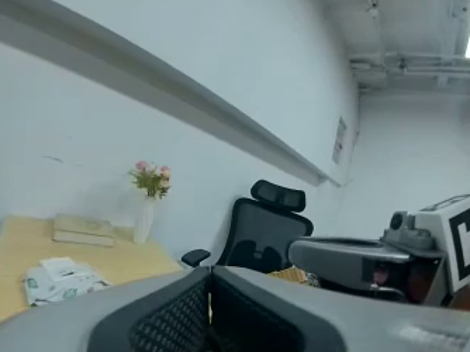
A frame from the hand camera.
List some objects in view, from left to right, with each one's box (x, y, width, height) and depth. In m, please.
beige book: [52, 214, 63, 32], 0.643 m
pink flower bouquet: [129, 161, 43, 38], 0.806 m
white flower vase: [134, 197, 22, 47], 0.835 m

